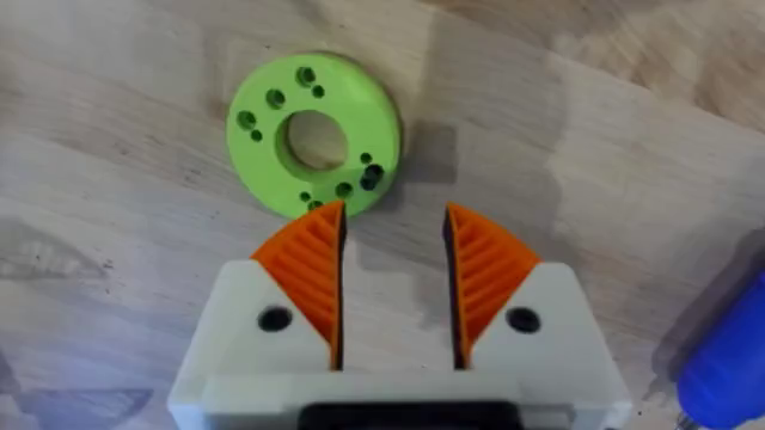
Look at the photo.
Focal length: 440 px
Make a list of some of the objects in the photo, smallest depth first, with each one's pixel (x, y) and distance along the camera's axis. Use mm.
1. green plastic ring: [261, 109], 223 mm
2. blue screwdriver handle: [721, 385], 255 mm

